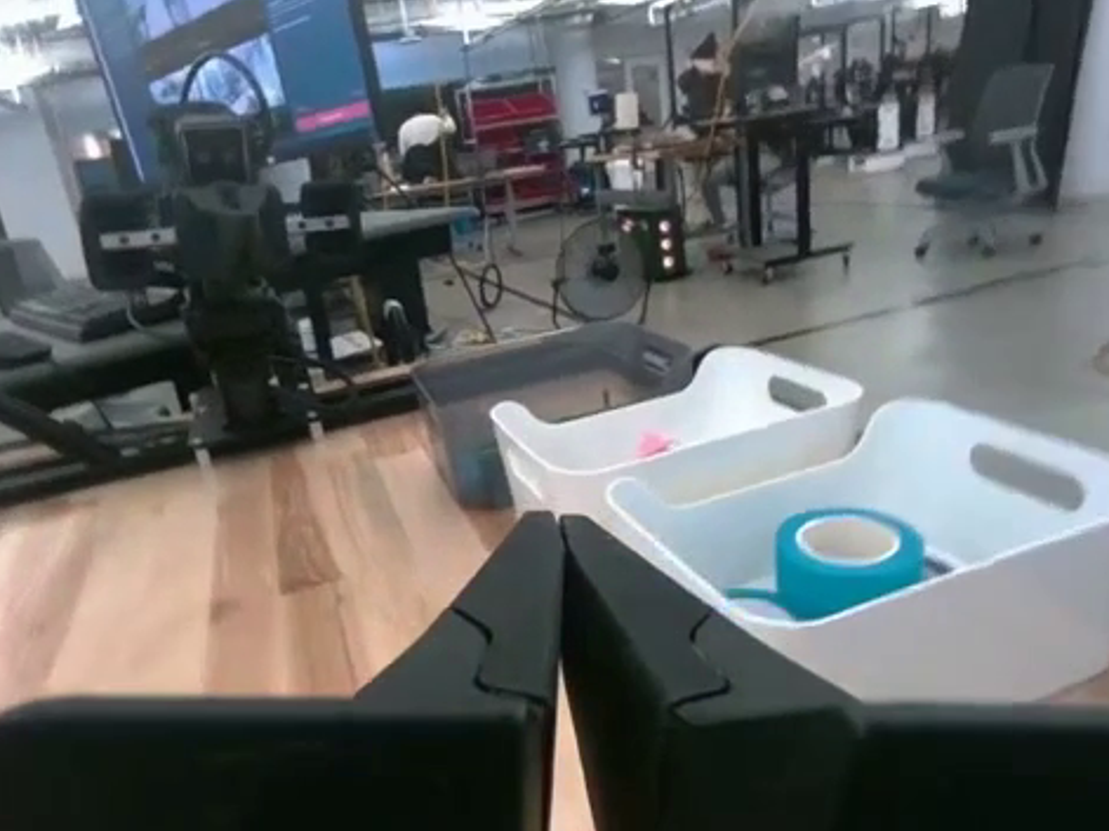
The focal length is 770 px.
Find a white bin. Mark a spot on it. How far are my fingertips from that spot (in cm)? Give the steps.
Where the fingertips would meet: at (562, 542), depth ≈ 10.9 cm
White bin: at (764, 443), depth ≈ 40.4 cm
Forward = object depth − fingertip depth = 40.4 − 10.9 = 29.5 cm
Right of the fingertips ≈ 13.5 cm
Down from the fingertips ≈ -0.2 cm
Straight-line distance = √(forward² + right² + down²) = √(29.5² + 13.5² + (-0.2)²) = 32.4 cm
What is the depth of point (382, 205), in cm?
135.4
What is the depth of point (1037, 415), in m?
2.460
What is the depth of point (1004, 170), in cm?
441.1
